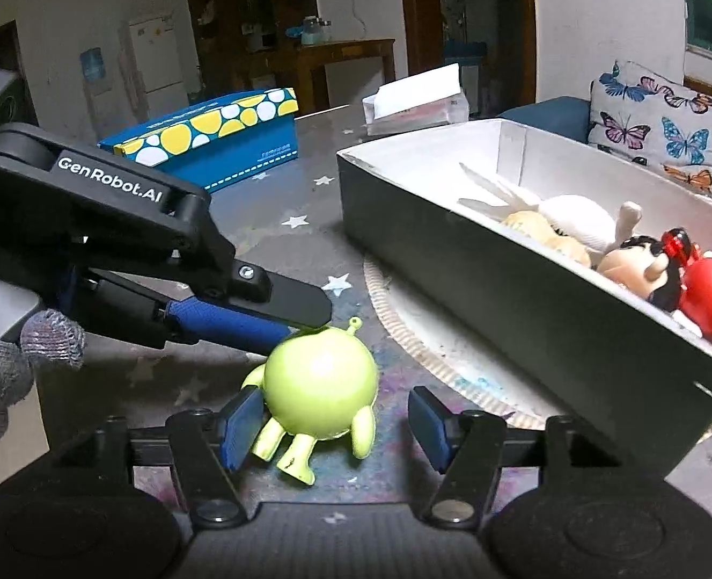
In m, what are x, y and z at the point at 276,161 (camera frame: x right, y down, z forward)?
(-0.100, -0.163, 0.483)

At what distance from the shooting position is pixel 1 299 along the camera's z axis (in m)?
0.10

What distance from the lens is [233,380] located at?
207 millimetres

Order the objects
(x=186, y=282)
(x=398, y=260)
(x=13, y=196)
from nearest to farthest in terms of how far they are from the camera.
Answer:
(x=13, y=196)
(x=186, y=282)
(x=398, y=260)

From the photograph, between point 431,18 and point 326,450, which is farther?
point 431,18

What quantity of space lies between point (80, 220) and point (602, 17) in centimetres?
212.9

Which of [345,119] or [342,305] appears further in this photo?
[345,119]

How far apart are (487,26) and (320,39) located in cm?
180.3

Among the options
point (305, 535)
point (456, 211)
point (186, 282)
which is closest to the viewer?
point (305, 535)

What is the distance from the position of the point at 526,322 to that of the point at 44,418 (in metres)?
0.28

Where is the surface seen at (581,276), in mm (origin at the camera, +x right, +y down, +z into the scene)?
(91, -5, 142)

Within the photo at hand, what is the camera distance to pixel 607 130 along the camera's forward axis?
4.068ft

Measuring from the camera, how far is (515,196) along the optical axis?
265mm

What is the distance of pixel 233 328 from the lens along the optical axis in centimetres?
17.7

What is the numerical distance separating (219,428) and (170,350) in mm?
160

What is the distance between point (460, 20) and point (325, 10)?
145.5 cm

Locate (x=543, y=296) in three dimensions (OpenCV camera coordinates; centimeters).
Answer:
(8.3, 0.3, 16.4)

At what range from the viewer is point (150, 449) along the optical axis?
0.261 ft

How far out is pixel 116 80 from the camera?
336.2 cm

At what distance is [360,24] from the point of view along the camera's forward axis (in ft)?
7.49

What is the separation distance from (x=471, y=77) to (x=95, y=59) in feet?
12.54

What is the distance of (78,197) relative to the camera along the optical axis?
88 millimetres

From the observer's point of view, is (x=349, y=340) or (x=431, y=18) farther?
(x=431, y=18)
